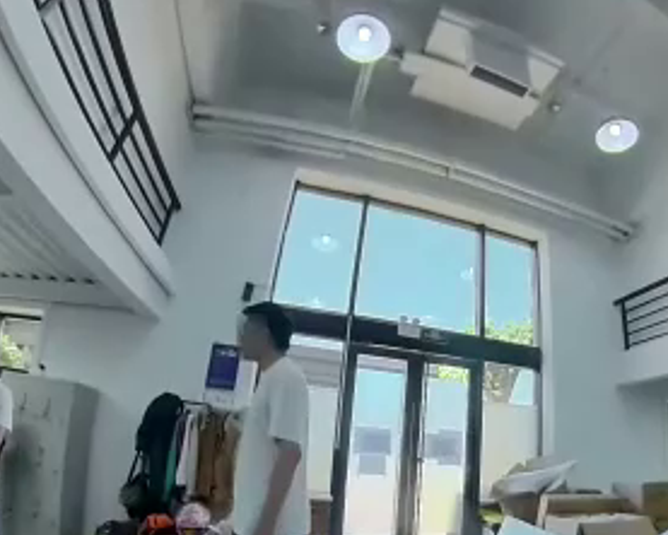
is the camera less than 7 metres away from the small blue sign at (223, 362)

yes

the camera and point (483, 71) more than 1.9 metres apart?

yes

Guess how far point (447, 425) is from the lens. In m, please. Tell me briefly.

Estimated at 3.6 metres.

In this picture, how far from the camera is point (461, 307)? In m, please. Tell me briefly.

I'd say 4.3 metres.

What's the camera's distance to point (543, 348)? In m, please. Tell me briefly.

It's about 4.0 metres away.

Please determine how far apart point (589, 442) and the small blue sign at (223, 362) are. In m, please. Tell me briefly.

Somewhere around 4.3 metres.

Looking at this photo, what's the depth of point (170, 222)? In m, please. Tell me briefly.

4.1 metres or so.

